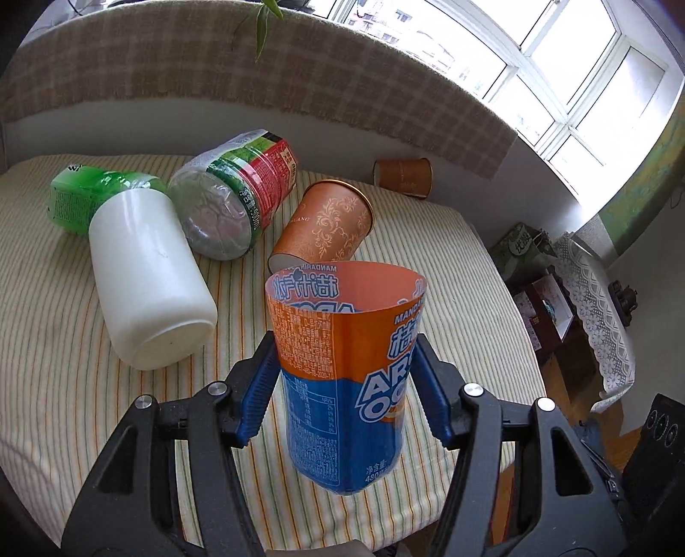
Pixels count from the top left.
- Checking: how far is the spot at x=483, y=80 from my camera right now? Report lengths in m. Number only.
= 0.941
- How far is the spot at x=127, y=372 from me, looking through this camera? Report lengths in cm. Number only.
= 12.4
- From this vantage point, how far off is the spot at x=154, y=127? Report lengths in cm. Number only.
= 24.1
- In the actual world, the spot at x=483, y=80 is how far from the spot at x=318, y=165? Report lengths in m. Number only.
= 1.256
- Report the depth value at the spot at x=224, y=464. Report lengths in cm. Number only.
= 4.8
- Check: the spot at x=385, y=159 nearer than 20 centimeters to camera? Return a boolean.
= False
